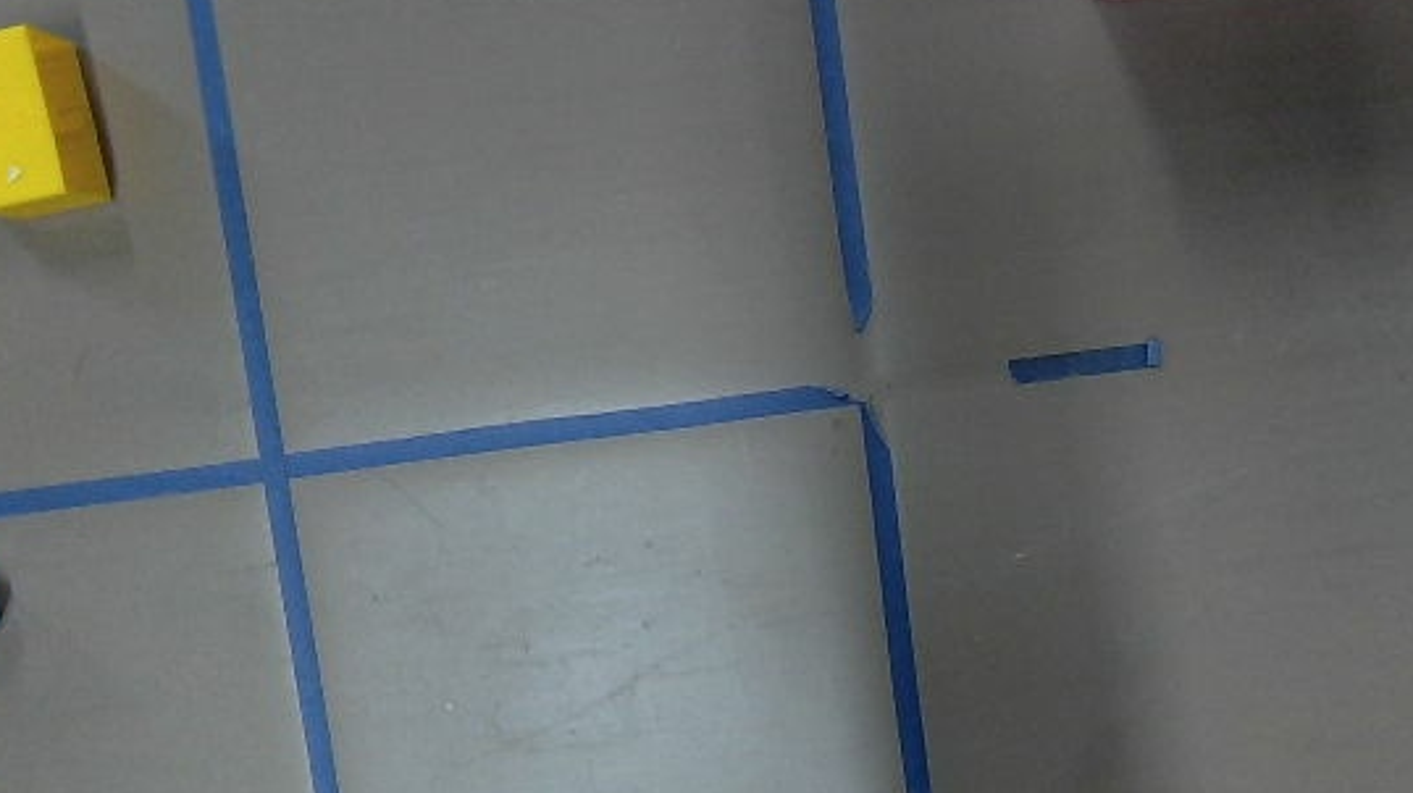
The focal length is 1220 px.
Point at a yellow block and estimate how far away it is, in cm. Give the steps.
Pixel: (35, 124)
Edge pixels: (39, 30), (39, 214)
Span in the image = 214 - 30 = 184 px
Actual span ≈ 6.8 cm
Depth = focal length · actual span / span in the image = 1220 · 6.8 / 184 = 45.1 cm
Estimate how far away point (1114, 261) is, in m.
0.482
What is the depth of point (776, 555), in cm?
49.1
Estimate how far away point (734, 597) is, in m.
0.492
